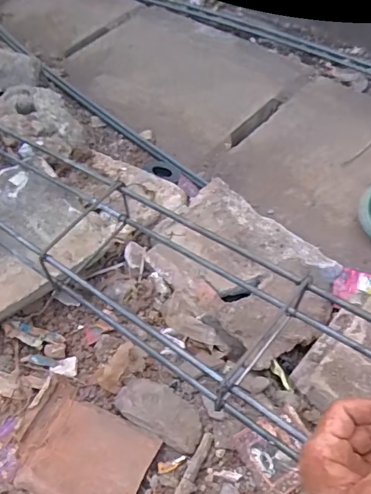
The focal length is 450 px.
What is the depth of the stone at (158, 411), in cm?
56.5
